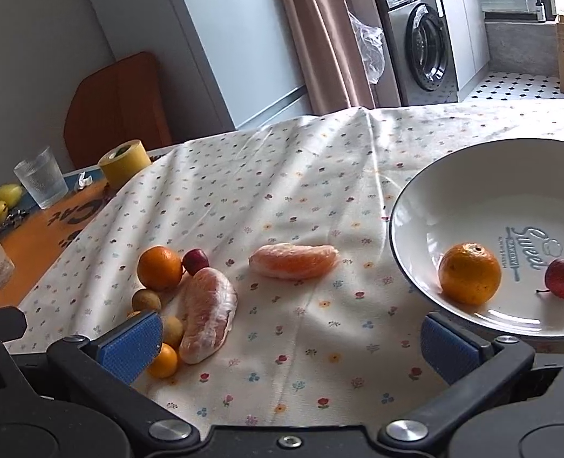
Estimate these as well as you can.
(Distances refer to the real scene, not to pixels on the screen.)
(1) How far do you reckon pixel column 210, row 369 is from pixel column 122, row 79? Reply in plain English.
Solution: I get 45.3 inches.
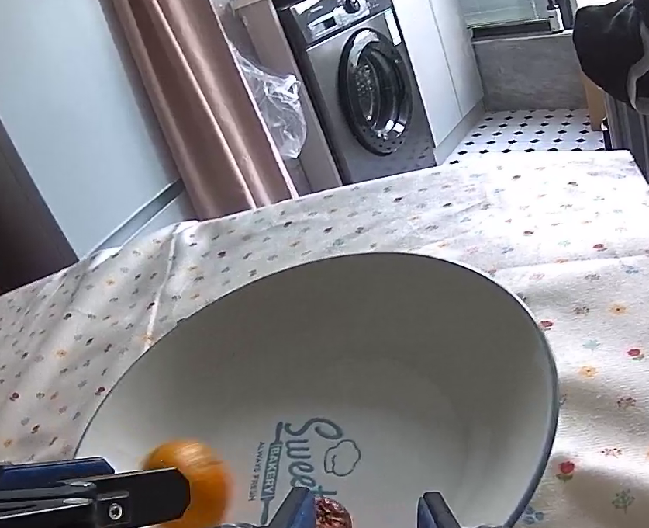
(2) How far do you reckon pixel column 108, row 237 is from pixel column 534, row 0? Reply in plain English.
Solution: I get 87.8 inches.
